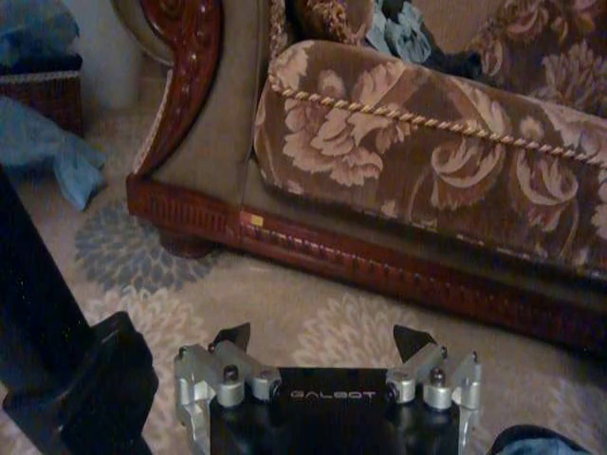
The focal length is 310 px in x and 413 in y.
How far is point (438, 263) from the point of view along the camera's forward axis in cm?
76.7

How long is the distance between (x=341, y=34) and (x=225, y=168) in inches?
12.97

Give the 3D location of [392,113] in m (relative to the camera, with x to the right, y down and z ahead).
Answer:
(0.153, -0.162, 0.565)

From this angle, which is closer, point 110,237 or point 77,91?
point 110,237

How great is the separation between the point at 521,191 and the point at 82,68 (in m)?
1.43

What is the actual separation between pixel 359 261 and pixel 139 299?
52.1cm

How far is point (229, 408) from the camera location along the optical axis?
0.412ft

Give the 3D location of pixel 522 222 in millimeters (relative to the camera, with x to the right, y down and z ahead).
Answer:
(421, -13, 606)

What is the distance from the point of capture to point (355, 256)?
764 millimetres

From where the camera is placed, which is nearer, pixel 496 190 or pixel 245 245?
pixel 496 190

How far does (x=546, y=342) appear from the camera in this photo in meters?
0.93

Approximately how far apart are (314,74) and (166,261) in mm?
524

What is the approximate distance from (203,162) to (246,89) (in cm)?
16.2

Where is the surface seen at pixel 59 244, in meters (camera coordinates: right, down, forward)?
(-0.614, 0.024, 0.752)

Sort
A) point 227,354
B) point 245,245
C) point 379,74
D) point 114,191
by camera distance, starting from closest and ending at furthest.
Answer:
point 227,354, point 379,74, point 245,245, point 114,191

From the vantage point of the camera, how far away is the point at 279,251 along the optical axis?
0.77m

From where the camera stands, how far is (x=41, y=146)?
80.6 cm

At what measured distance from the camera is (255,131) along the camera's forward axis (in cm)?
61.8

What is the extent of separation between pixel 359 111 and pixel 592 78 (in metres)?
1.05

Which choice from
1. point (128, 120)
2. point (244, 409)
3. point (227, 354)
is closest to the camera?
point (244, 409)

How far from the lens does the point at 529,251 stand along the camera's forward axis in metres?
0.62

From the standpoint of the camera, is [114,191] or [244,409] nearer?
[244,409]

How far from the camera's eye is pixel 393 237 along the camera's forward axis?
2.443 ft
